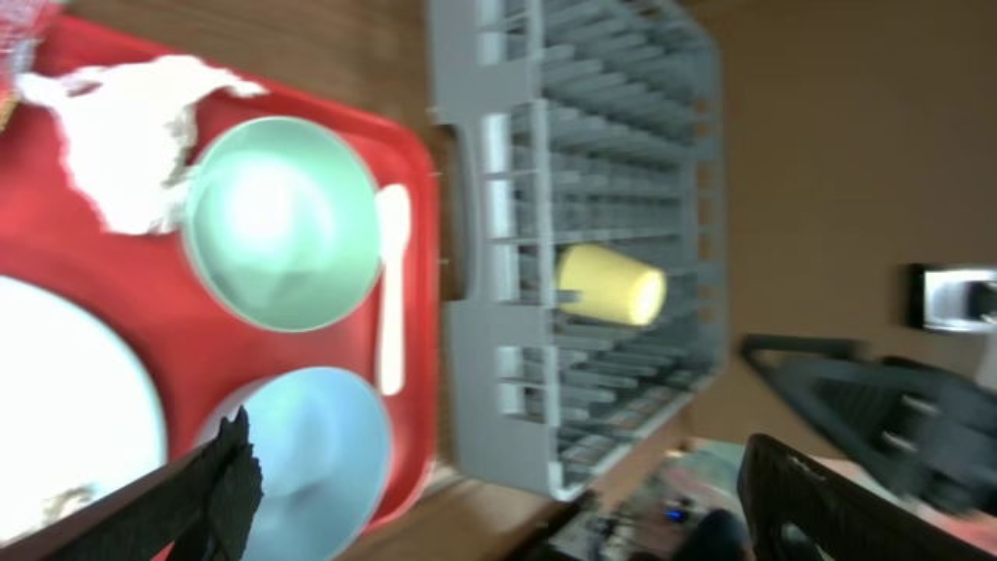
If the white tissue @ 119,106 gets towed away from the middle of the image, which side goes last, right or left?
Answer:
right
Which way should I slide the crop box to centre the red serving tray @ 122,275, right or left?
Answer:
left
